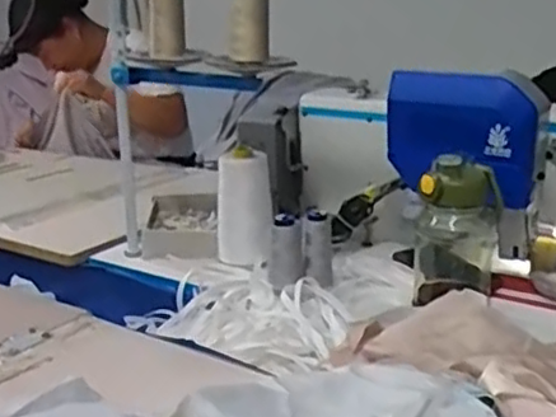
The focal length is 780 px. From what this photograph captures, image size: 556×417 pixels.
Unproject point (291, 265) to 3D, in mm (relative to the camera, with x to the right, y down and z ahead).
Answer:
(18, 75, 1028)

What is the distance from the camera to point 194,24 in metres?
1.091

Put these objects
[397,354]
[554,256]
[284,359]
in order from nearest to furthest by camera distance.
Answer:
1. [397,354]
2. [284,359]
3. [554,256]

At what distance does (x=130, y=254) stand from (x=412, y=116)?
19.48 inches

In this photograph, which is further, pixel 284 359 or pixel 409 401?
pixel 284 359

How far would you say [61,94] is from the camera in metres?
2.036

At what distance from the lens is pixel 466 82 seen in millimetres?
1010

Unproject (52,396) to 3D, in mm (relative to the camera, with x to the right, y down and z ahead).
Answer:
(-182, 152, 624)

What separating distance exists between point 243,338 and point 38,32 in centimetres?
156.2

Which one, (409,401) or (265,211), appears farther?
(265,211)

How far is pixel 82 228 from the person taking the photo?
1523 mm

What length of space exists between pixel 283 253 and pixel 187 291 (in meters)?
0.166

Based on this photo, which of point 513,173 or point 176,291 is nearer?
point 513,173

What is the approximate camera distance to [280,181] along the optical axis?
1.247 meters

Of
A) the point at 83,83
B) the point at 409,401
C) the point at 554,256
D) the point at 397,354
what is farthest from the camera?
the point at 83,83

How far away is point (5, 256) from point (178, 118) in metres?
0.944

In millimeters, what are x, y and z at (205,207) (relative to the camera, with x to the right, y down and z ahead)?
(-124, -1, 1331)

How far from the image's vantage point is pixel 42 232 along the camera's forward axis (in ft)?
4.834

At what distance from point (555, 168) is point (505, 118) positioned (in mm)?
148

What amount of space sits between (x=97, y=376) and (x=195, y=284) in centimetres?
32.8

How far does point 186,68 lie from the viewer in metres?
1.074

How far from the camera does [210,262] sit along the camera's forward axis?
1161 millimetres

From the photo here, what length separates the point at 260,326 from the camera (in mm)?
935
